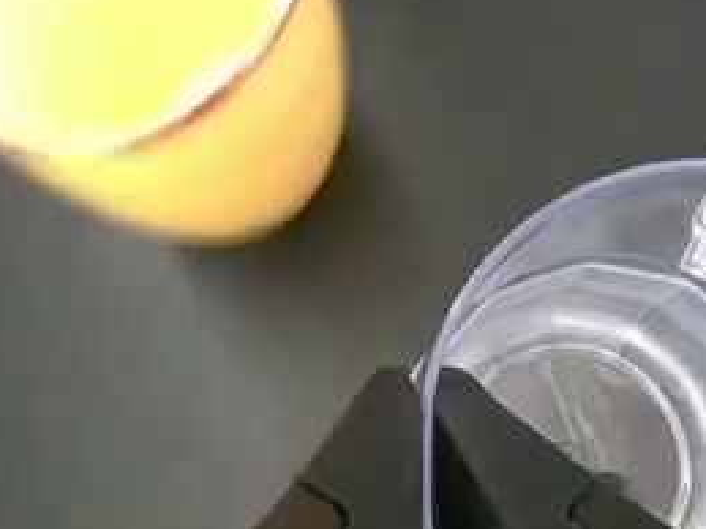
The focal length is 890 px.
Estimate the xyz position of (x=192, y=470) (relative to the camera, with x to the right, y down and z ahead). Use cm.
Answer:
(-4.7, 6.0, 25.6)

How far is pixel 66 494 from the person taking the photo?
10.22 inches

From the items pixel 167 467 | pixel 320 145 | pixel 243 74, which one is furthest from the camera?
pixel 167 467

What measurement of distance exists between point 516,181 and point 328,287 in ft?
0.208

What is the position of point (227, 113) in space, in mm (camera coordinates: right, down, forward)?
(-24, -29, 166)

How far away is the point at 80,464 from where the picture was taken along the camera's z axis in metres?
0.261

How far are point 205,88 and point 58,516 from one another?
155mm

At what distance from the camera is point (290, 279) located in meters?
0.266

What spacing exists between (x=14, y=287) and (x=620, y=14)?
8.13 inches

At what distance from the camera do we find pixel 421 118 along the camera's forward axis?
269 millimetres

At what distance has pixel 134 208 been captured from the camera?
0.200m

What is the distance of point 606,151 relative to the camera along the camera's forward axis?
0.256 meters

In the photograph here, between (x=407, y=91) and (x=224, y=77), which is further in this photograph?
(x=407, y=91)

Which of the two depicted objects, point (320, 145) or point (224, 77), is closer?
point (224, 77)

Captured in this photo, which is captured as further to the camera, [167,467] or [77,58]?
[167,467]

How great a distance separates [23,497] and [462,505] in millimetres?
216

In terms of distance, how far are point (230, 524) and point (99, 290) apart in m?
0.084

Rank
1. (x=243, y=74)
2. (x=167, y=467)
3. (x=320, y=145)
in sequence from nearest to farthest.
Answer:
(x=243, y=74) < (x=320, y=145) < (x=167, y=467)

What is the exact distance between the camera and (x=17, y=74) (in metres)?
0.179

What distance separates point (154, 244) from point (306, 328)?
57 millimetres

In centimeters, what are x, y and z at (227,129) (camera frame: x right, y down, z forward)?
(-2.5, -2.6, 17.2)

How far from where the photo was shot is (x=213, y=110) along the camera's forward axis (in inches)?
6.45

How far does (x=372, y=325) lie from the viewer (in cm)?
25.8
